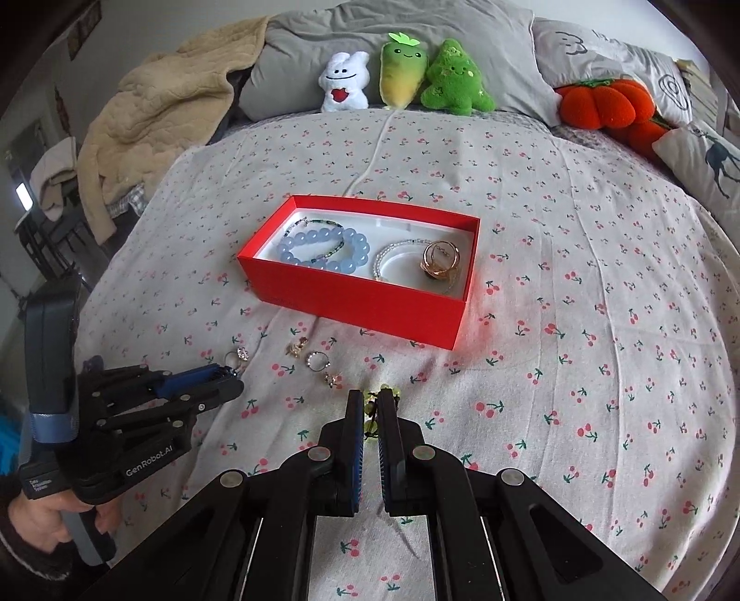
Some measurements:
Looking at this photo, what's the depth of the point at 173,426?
12.3 centimetres.
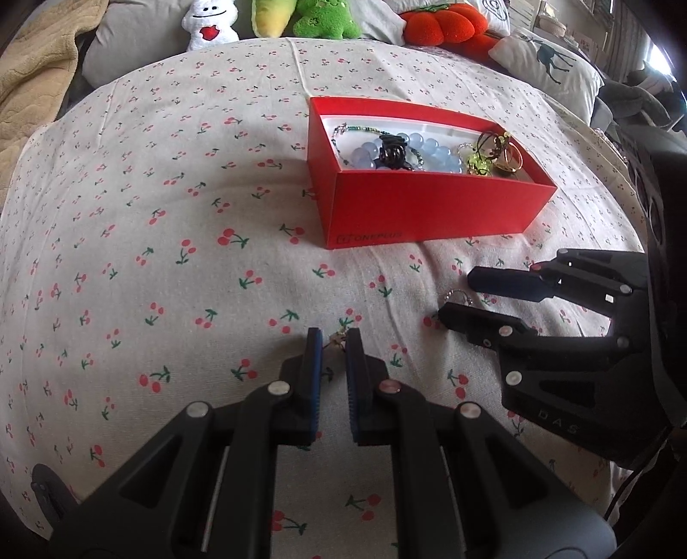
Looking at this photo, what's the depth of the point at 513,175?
16.9 centimetres.
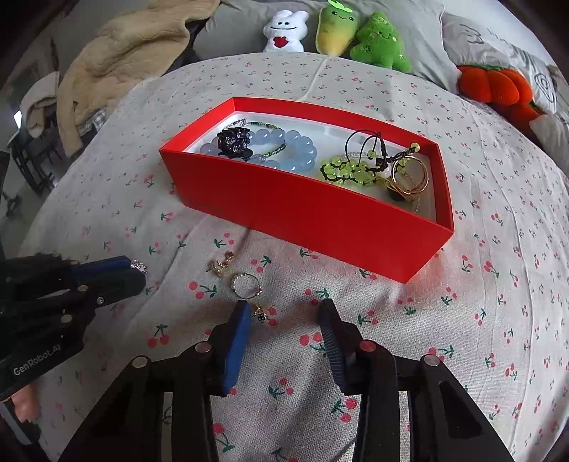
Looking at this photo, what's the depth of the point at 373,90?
25.0 centimetres.
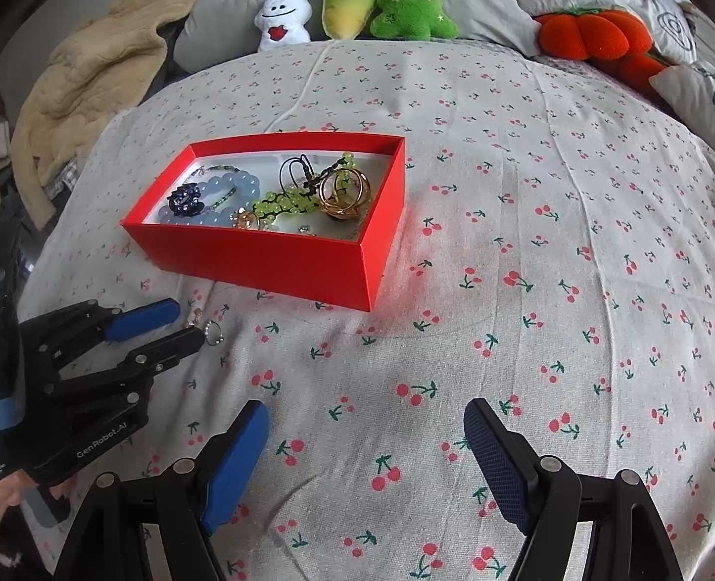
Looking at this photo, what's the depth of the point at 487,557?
8.4 centimetres.
